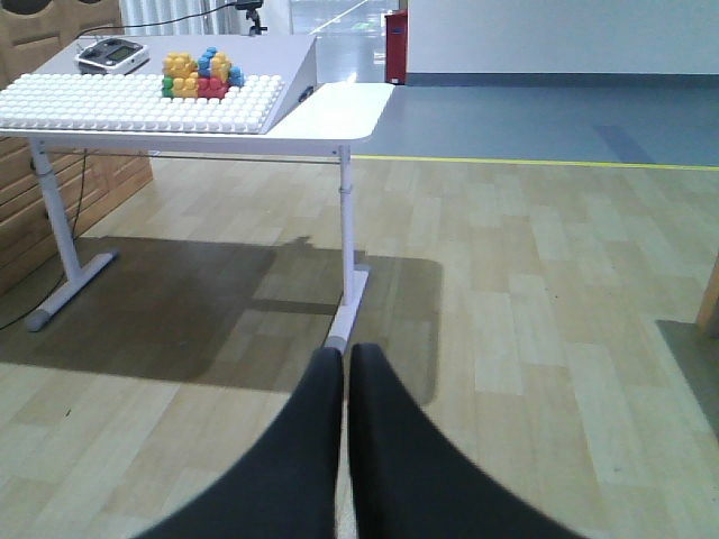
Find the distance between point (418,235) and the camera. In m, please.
2.273 m

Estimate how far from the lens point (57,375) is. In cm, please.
154.1 cm

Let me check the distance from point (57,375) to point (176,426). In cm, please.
42.7 cm

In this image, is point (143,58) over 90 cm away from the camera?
Yes

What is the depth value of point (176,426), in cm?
136.5 cm

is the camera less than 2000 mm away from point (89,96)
Yes

